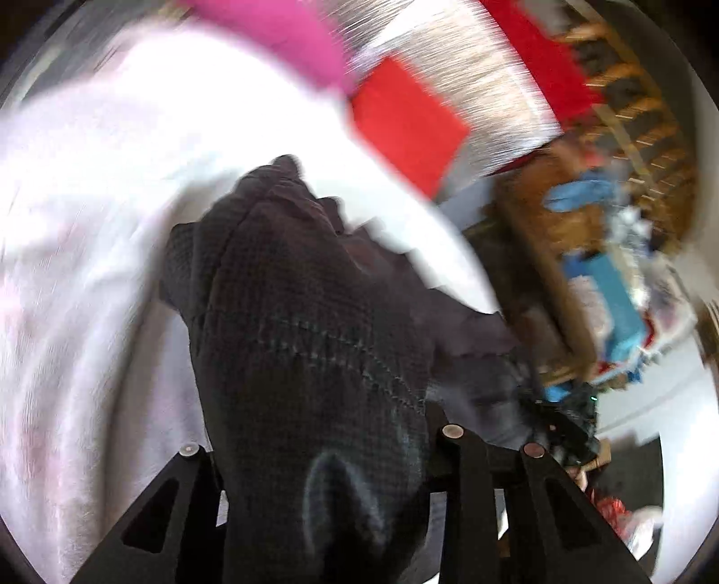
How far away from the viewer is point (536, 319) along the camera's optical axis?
35.30 inches

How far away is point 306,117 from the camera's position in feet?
1.095

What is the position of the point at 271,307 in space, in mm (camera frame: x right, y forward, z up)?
(-26, 81, 0)

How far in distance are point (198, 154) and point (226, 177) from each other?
0.038m

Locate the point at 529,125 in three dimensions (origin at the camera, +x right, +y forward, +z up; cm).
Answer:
(60.8, 67.6, 65.1)

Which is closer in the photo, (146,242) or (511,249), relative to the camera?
(146,242)

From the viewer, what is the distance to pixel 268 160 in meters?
0.254

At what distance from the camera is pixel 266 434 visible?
0.208 ft

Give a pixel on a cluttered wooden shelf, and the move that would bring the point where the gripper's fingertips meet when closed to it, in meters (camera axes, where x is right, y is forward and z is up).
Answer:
[584,270], offset (0.679, 0.482, 0.149)

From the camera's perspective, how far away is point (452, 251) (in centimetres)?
59.5

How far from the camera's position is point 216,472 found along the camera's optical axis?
67 millimetres

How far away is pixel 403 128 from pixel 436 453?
749 millimetres

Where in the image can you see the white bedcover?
(90,270)

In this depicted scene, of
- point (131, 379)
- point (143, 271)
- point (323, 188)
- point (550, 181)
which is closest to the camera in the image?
point (131, 379)

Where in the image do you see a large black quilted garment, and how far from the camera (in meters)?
[306,315], 0.085 meters

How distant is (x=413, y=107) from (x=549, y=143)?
22.26 inches

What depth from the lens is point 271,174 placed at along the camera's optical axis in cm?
12.6

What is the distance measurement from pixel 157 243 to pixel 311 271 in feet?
0.361

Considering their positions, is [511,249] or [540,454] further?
[511,249]

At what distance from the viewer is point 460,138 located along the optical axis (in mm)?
716
